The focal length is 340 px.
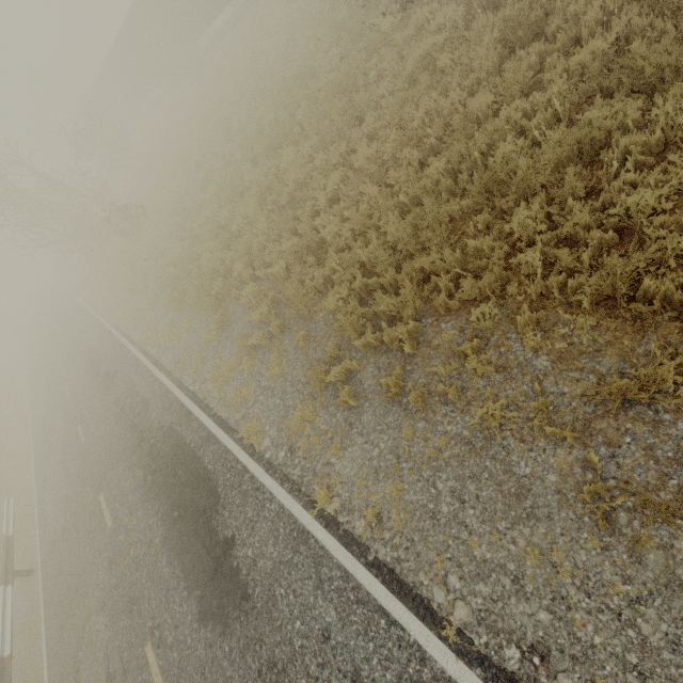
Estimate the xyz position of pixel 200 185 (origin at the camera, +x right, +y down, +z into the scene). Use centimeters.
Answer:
(-623, -689, 1505)

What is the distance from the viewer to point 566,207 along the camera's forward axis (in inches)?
177

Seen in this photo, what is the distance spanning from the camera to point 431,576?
393 cm

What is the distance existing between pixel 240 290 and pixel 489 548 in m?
8.25

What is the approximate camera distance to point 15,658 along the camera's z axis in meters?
10.0

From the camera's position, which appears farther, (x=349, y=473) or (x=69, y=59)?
(x=69, y=59)

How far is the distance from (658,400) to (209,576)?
6.83m

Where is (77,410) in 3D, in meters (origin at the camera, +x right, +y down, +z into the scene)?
(-11.04, 2.88, 14.27)

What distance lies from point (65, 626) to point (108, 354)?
956cm

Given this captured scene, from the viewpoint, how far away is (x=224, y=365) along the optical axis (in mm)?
8625

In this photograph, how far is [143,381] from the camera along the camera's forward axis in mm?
11117

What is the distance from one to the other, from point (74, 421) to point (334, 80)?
51.8 ft

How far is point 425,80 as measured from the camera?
7.12m

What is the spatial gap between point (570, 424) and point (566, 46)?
633 cm

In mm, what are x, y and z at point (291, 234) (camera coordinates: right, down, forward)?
(-1312, -2836, 9031)

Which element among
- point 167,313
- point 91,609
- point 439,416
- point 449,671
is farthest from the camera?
point 167,313

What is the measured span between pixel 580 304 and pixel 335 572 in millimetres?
4601

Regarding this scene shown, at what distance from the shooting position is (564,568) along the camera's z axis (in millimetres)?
3170

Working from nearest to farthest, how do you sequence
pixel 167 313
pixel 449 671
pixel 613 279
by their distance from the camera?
1. pixel 449 671
2. pixel 613 279
3. pixel 167 313

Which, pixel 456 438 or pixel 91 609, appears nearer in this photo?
pixel 456 438

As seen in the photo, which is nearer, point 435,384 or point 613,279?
point 613,279

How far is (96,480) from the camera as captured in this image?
1030 cm

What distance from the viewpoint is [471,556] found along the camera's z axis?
12.4 feet
